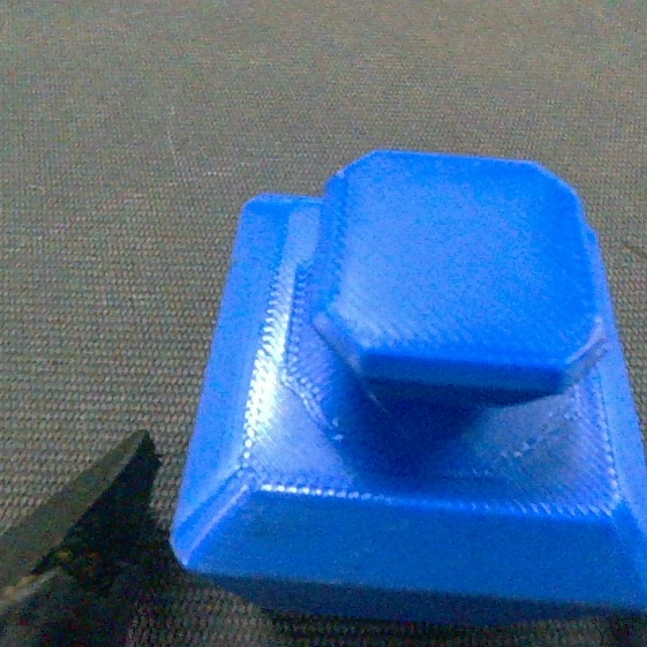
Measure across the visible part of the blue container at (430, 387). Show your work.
True span ≈ 5.7 cm
Edge pixels: (206, 373), (631, 400)
Apparent span = √((631 − 206)² + (400 − 373)²) = 426 px
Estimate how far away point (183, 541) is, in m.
0.064
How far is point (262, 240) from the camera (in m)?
0.083
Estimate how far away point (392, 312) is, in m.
0.051
